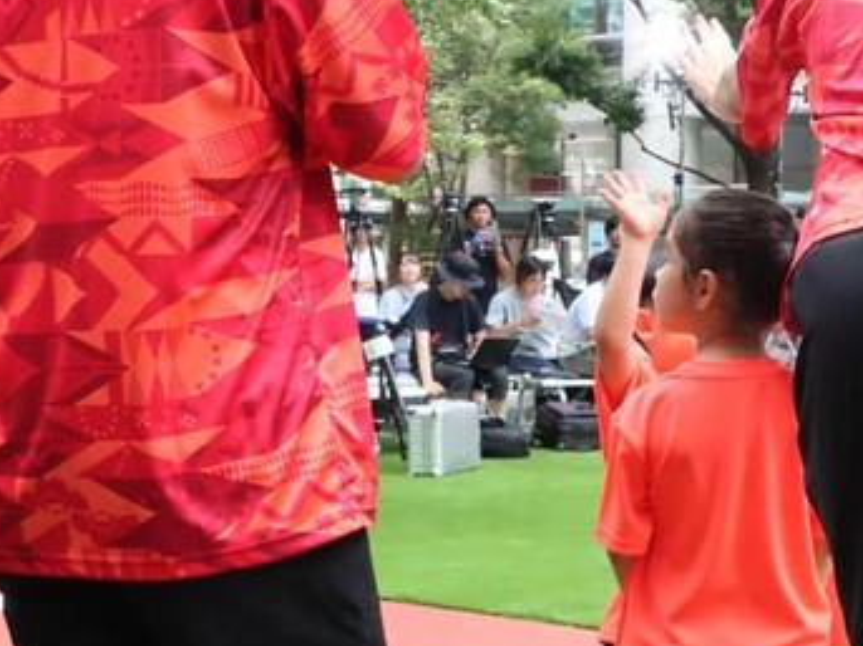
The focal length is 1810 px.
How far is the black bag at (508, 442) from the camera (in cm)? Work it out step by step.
Edge pixels: (480, 439), (529, 439)
Real size ≈ 32.9 cm
Size in the image = 529 - 480 = 49 px
Distance from the camera = focal length * real size / size in the image = 1810 * 32.9 / 49 = 1215.3 cm
